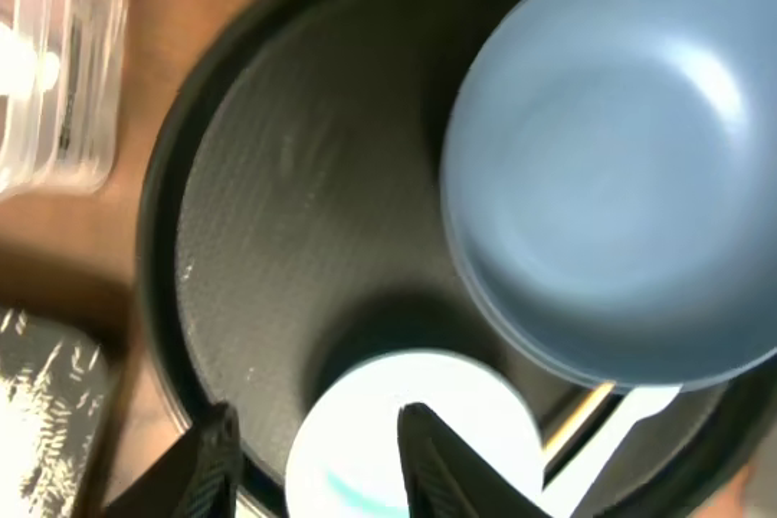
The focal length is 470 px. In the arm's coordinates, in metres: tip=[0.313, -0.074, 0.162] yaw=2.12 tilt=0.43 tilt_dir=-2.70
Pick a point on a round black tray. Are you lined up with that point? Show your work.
Round black tray: at (295, 268)
Going straight down, the gripper lands at: (303, 311)
Gap right in the picture: about -0.005 m
Gap up in the picture: about 0.024 m
Picture right, in the arm's axes = (cos(yaw), sin(yaw)) = (cos(2.12), sin(2.12)) = (-0.522, 0.853)
Picture up, in the arm's axes = (-sin(yaw), cos(yaw)) = (-0.853, -0.522)
Move = gap right * picture right + gap up * picture up = -0.005 * (-0.522, 0.853) + 0.024 * (-0.853, -0.522) = (-0.018, -0.017) m
New position = tip + move = (0.313, -0.074) + (-0.018, -0.017) = (0.295, -0.091) m
Length of the move = sqrt((-0.018)^2 + (-0.017)^2) = 0.025 m
Lined up (within 0.02 m)? 0.025 >= 0.02, so no
